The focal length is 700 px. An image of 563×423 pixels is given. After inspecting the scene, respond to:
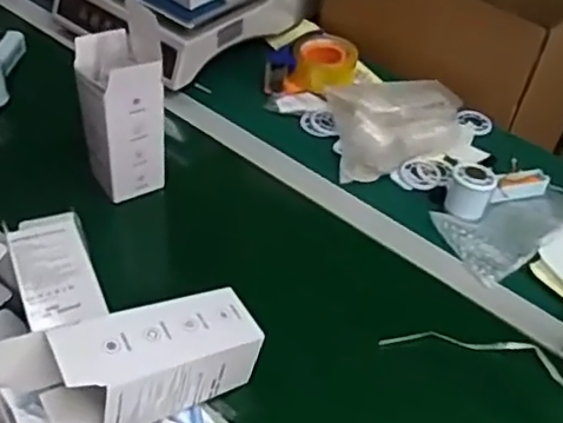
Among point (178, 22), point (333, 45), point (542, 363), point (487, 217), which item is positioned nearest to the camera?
point (542, 363)

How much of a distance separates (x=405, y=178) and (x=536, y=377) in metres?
0.330

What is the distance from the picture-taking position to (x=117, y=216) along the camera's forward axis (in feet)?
3.231

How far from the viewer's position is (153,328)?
651 millimetres

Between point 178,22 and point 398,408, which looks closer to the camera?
point 398,408

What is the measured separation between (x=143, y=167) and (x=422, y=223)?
365 millimetres

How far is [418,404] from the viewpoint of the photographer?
30.01 inches

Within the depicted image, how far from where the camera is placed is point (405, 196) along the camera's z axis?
94.3 cm

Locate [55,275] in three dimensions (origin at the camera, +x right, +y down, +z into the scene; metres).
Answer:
(-0.226, 0.064, 0.703)

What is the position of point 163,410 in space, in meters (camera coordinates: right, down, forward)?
(-0.110, 0.186, 0.658)

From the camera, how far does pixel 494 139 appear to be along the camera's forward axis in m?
1.036

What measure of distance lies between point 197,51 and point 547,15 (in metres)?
0.632

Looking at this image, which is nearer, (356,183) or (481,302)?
(481,302)

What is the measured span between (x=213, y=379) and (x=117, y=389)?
0.355ft

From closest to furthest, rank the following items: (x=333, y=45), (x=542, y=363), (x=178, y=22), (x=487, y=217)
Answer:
(x=542, y=363) < (x=487, y=217) < (x=178, y=22) < (x=333, y=45)

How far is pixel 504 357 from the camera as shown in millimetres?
753

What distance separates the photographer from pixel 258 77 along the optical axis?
1.093 meters

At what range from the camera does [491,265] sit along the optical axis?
85.0cm

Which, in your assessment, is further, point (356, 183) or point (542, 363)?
point (356, 183)

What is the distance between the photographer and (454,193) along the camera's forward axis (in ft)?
2.959

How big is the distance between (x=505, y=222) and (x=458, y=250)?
0.076m

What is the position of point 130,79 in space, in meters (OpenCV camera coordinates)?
(-0.170, -0.148, 0.782)

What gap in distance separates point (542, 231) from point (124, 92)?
1.771 ft
